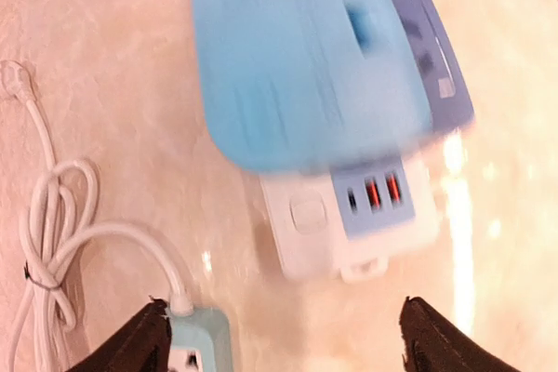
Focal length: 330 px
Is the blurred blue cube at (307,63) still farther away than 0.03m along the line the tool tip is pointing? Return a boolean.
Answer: false
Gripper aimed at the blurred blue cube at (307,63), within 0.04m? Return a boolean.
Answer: false
